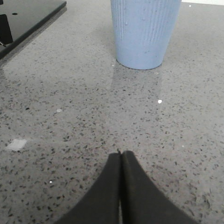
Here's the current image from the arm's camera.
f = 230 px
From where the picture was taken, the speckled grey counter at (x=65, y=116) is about 18.9 cm away.
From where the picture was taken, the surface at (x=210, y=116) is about 19.4 cm away.
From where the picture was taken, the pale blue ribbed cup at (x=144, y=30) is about 22.0 cm away.
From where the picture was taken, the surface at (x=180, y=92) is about 22.2 cm away.
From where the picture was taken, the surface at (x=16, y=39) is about 29.4 cm away.
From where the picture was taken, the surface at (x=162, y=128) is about 18.2 cm away.
